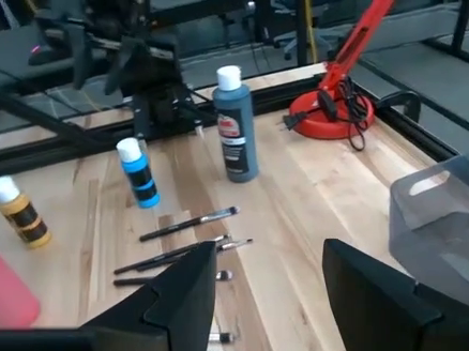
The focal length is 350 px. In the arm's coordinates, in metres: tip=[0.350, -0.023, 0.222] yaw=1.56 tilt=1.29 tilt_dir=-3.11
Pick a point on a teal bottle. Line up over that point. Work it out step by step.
Teal bottle: at (236, 123)
Spot straight below the gripper: below the image
Gap right in the image: about -0.039 m
Gap up in the image: about 0.345 m
Image right, in the arm's axes = (cos(yaw), sin(yaw)) = (cos(1.56), sin(1.56)) = (0.011, 1.000)
Image up, in the arm's axes = (-sin(yaw), cos(yaw)) = (-1.000, 0.011)
Move = gap right * image right + gap up * image up = -0.039 * (0.011, 1.000) + 0.345 * (-1.000, 0.011) = (-0.345, -0.035) m
Goal = tip + move = (0.350, -0.023) + (-0.345, -0.035) = (0.005, -0.058) m
Distance to move = sqrt((-0.345)^2 + (-0.035)^2) = 0.347 m
Lined up before moving (within 0.02 m)? 0.347 >= 0.02, so no
